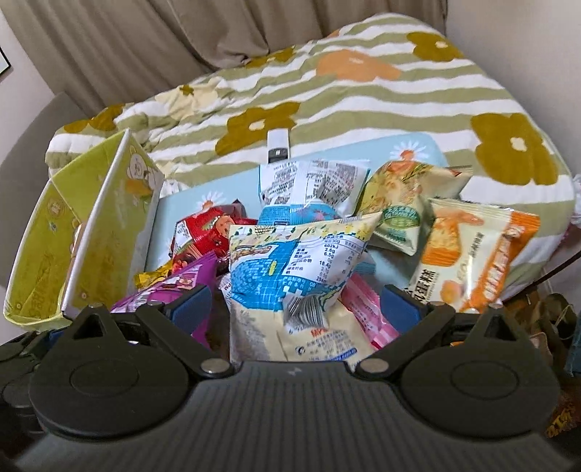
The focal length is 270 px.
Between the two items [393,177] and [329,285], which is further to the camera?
[393,177]

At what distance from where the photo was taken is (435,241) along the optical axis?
17.9 centimetres

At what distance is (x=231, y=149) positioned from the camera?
728mm

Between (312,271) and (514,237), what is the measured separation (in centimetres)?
14.7

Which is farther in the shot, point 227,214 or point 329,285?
point 227,214

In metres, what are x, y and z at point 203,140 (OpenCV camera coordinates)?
(-0.292, -0.265, 0.812)

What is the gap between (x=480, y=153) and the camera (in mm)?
481

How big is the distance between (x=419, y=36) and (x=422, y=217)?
1.015 meters

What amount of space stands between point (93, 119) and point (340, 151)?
979 millimetres

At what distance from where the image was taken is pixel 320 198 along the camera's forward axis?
211mm

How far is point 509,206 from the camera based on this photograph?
417mm

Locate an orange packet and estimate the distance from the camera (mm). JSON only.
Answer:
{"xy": [468, 254], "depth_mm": 156}

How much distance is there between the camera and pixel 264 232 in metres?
0.189

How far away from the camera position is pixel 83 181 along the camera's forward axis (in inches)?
15.96

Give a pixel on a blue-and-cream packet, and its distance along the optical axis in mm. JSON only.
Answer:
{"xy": [298, 268], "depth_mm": 145}

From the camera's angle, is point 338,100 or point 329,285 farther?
point 338,100

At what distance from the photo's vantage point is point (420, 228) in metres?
0.197

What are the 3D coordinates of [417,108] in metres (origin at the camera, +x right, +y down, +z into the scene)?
(0.323, -0.299, 0.606)

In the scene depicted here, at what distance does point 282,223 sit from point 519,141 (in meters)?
0.643
